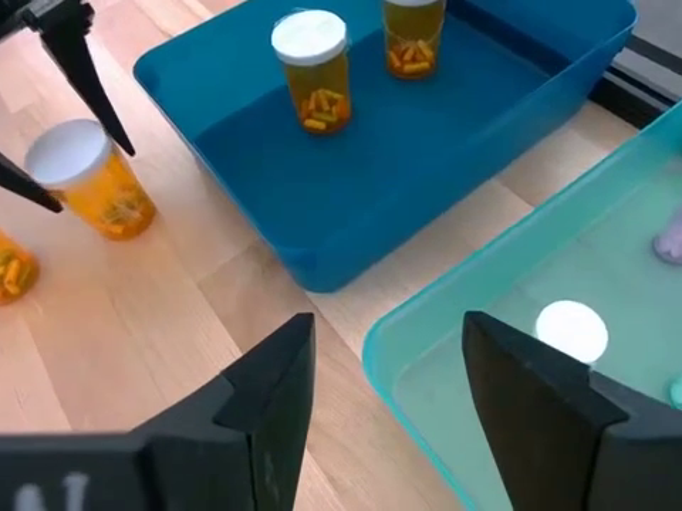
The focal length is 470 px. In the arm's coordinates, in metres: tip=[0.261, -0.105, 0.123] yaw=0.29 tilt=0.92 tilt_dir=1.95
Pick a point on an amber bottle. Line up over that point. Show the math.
Amber bottle: at (97, 179)
Spot straight below the gripper: (405, 441)
Offset right in the image ~ -0.163 m
Offset up in the image ~ 0.130 m
Image right, in the arm's axes = (cos(yaw), sin(yaw)) = (cos(0.29), sin(0.29)) = (0.958, 0.286)
Image up, in the arm's axes = (-sin(yaw), cos(yaw)) = (-0.286, 0.958)
Move = offset right * image right + offset up * image up = -0.163 * (0.958, 0.286) + 0.130 * (-0.286, 0.958) = (-0.193, 0.078) m
New position = tip + move = (0.261, -0.105) + (-0.193, 0.078) = (0.068, -0.027) m
Distance to move = sqrt((-0.193)**2 + 0.078**2) = 0.208 m
Lined up before moving (within 0.02 m)? 0.208 >= 0.02, so no
